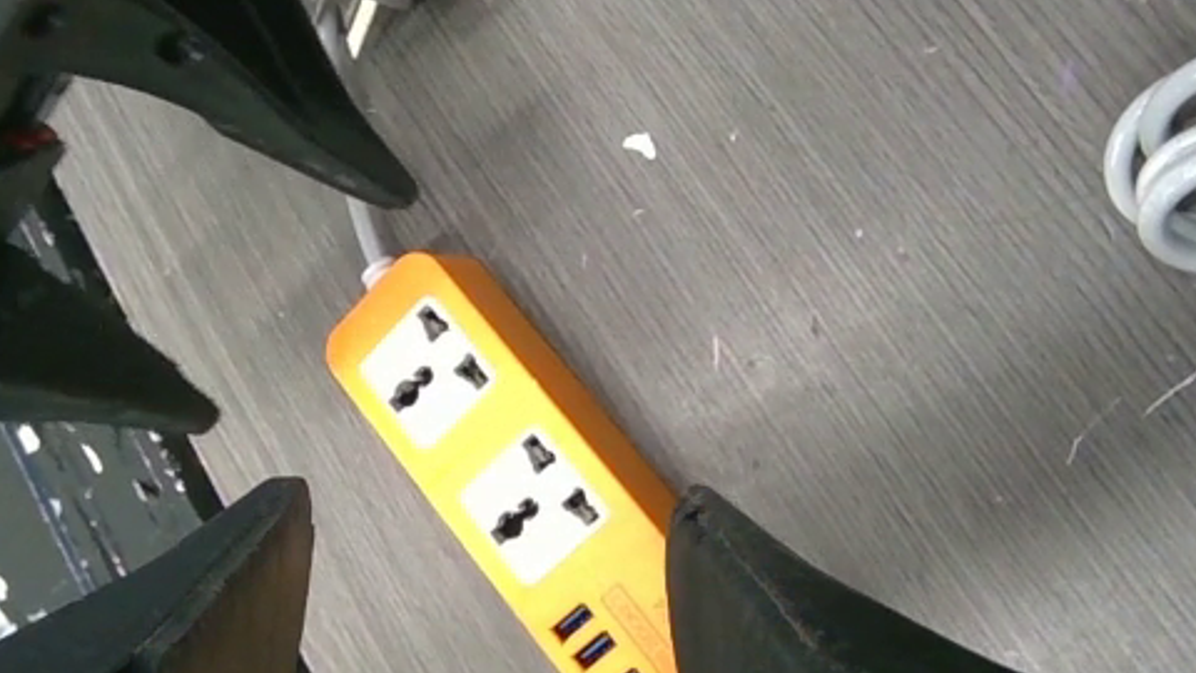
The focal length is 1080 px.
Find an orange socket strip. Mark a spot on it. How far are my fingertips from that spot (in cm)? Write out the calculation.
Where the fingertips would meet: pixel (481, 508), depth ≈ 14.9 cm
Orange socket strip: pixel (549, 494), depth ≈ 29.8 cm
Forward = object depth - fingertip depth = 29.8 - 14.9 = 14.9 cm
Right of the fingertips ≈ 1.6 cm
Down from the fingertips ≈ 1.4 cm
Total distance = √(forward² + right² + down²) = √(14.9² + 1.6² + 1.4²) = 15.1 cm
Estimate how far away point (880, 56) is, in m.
0.289
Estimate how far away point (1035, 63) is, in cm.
27.4
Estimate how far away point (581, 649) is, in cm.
29.4
